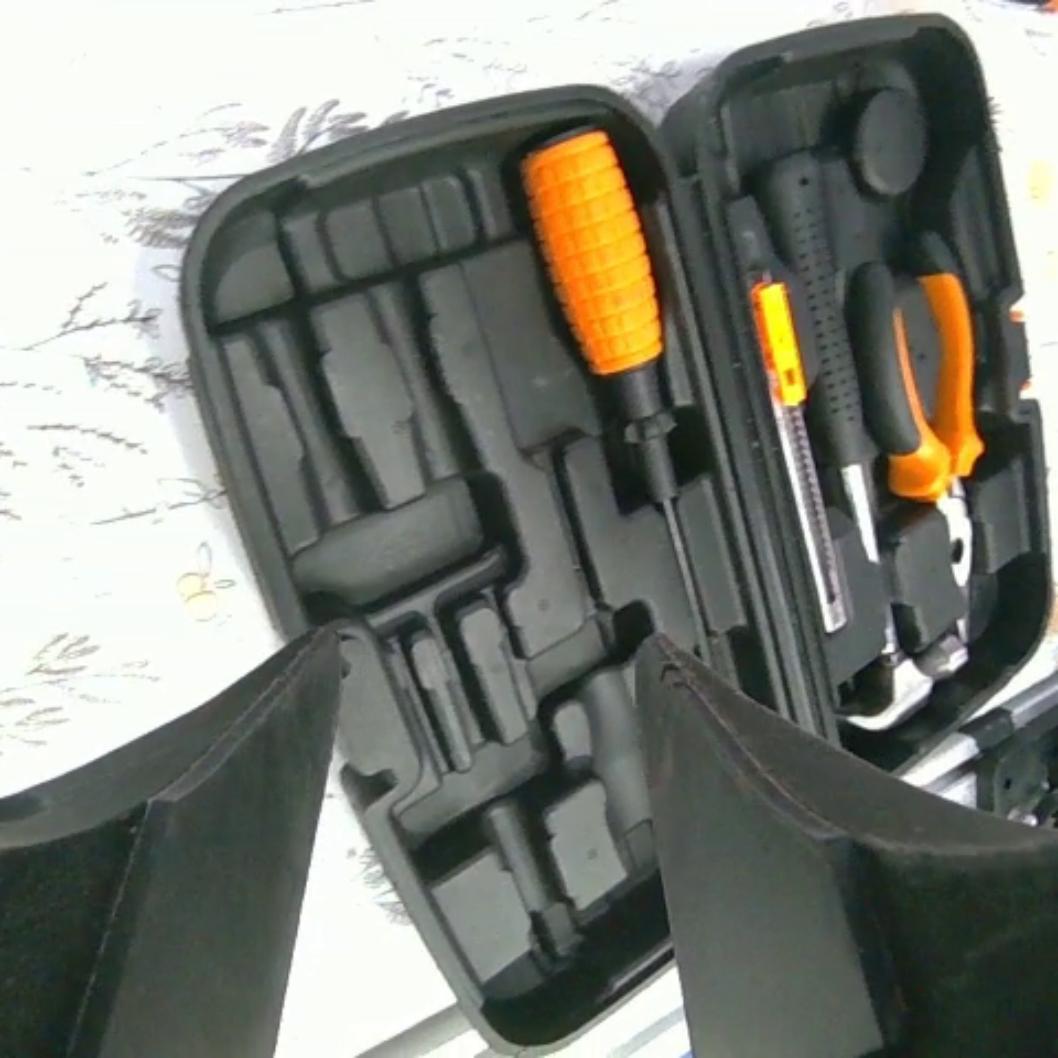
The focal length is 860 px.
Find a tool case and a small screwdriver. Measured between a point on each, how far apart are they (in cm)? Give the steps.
Tool case: pixel (435, 483), depth ~ 22.9 cm
Small screwdriver: pixel (576, 186), depth ~ 22.3 cm
Difference across the image ~ 8.6 cm
Depth difference = 22.9 - 22.3 = 0.6 cm
Total distance = sqrt(difference across the image**2 + depth difference**2) = sqrt(8.6**2 + 0.6**2) = 8.6 cm
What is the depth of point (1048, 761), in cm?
41.6
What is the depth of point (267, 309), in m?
0.204
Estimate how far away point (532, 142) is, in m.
0.225
